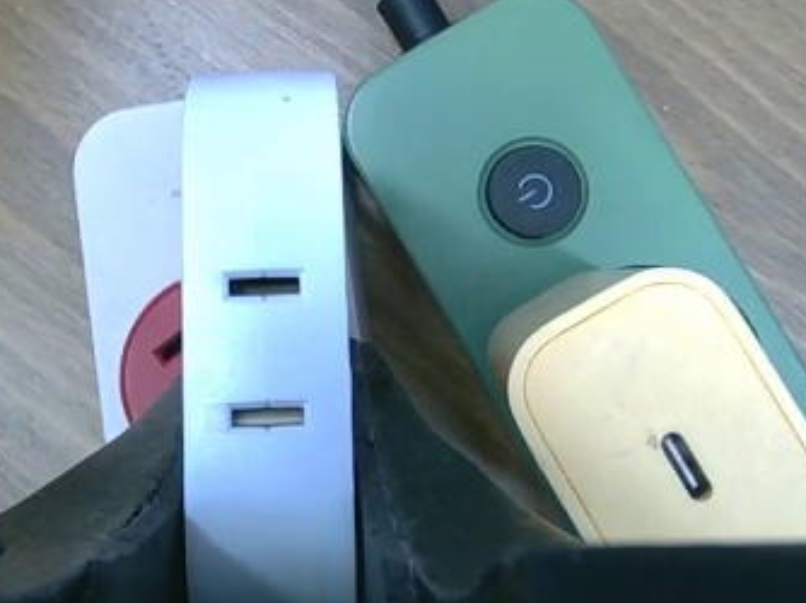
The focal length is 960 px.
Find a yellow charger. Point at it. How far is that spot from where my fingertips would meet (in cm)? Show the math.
Where the fingertips would meet: pixel (287, 368), depth ≈ 14.9 cm
Yellow charger: pixel (667, 432), depth ≈ 10.3 cm
Forward = object depth - fingertip depth = 10.3 - 14.9 = -4.6 cm
Right of the fingertips ≈ 4.3 cm
Down from the fingertips ≈ 0.1 cm
Total distance = √(forward² + right² + down²) = √((-4.6)² + 4.3² + 0.1²) = 6.3 cm
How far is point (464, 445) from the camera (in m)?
0.181
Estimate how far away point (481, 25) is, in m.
0.155
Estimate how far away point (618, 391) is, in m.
0.104
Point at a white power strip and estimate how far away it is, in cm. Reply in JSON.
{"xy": [131, 153], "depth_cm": 16.2}
